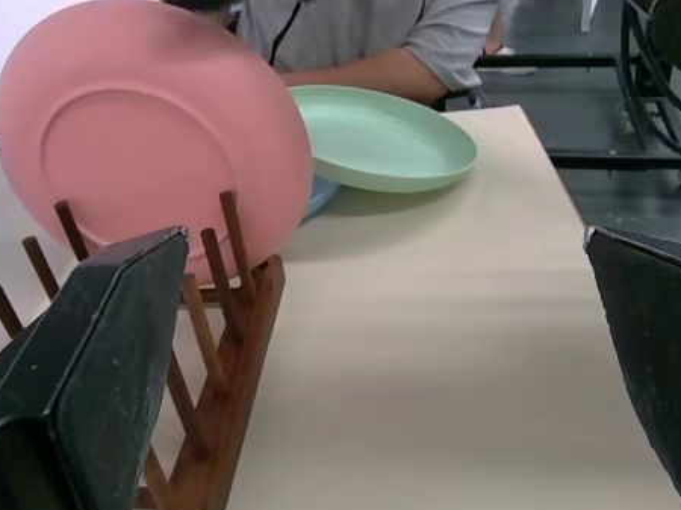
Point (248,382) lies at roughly 34.1 centimeters from the camera.
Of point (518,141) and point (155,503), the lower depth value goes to point (155,503).
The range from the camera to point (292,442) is 31.1 centimeters.
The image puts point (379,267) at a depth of 42.5 centimeters.
